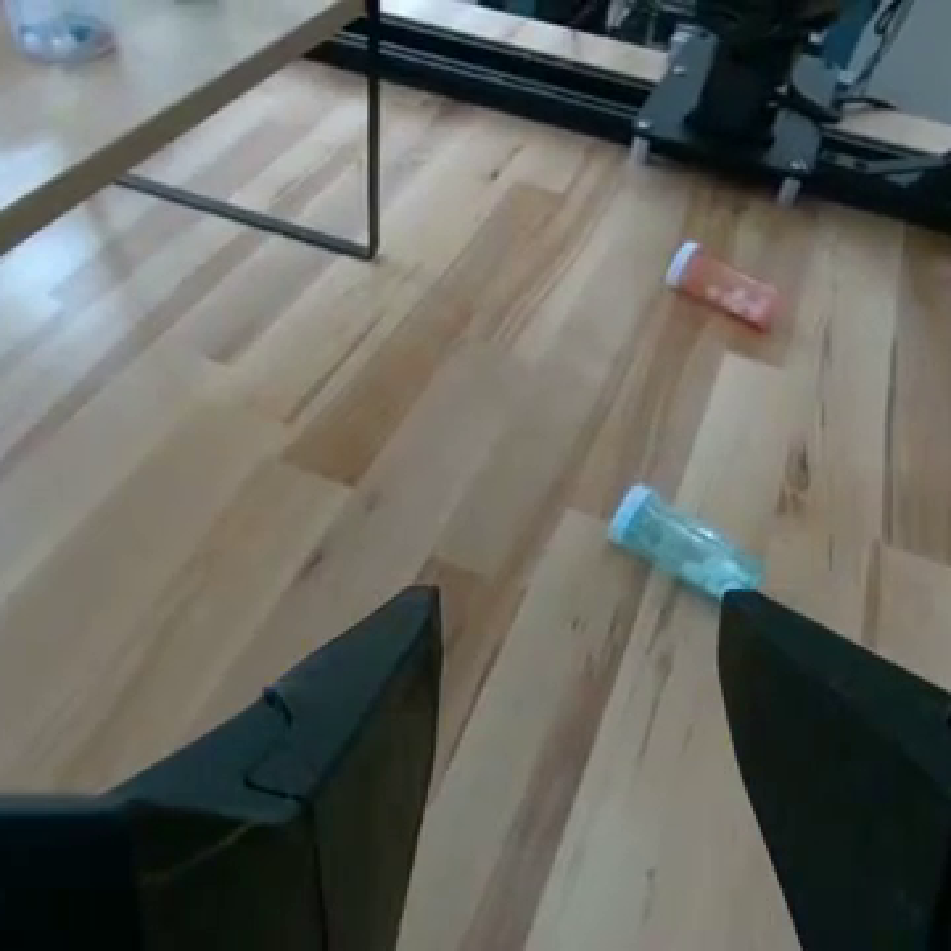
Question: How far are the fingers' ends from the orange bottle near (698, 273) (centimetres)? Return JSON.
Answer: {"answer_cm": 41.2}

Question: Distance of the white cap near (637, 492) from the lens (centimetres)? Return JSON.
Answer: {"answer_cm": 35.4}

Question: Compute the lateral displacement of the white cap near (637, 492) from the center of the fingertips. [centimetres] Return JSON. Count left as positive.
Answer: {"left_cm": -3.8}

